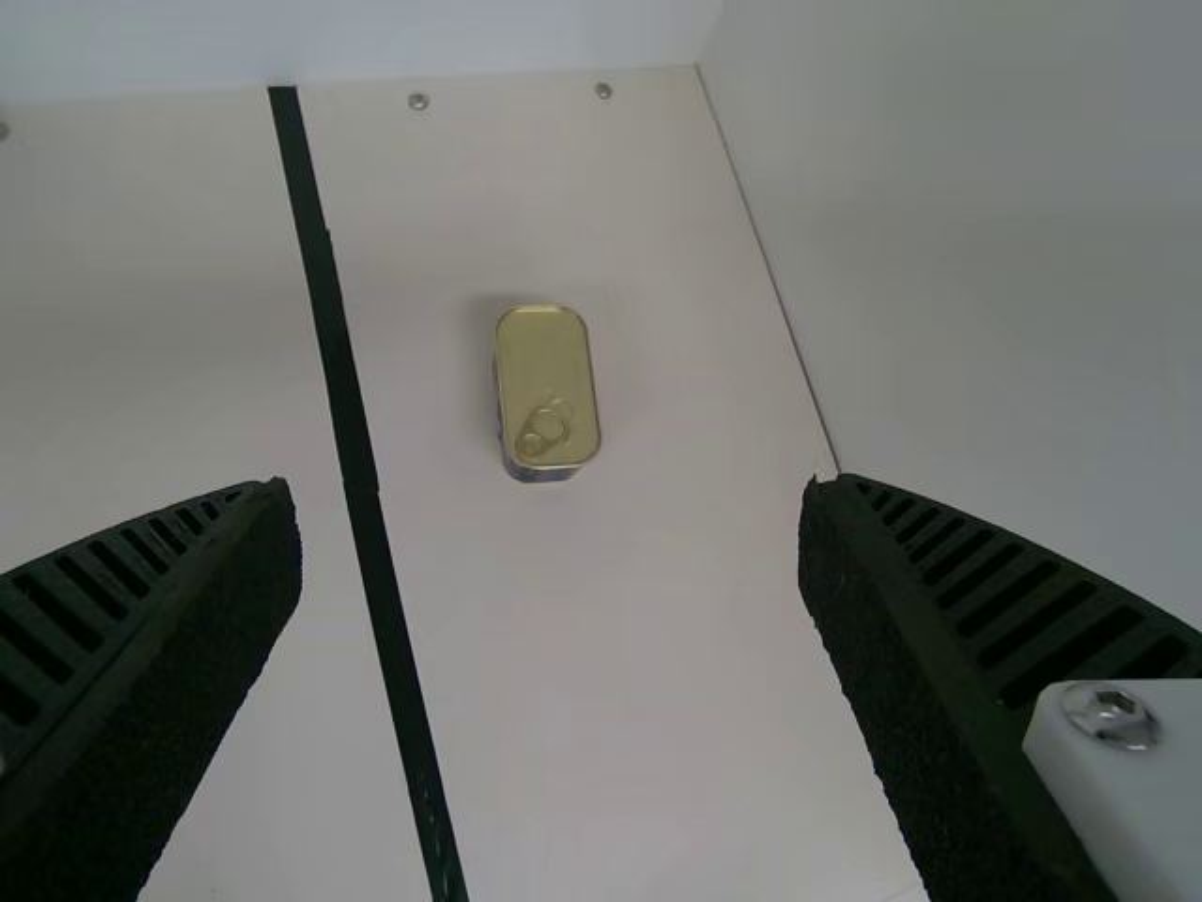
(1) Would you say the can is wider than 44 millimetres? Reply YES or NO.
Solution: YES
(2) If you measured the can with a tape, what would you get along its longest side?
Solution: 103 millimetres
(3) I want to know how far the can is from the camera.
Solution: 436 millimetres
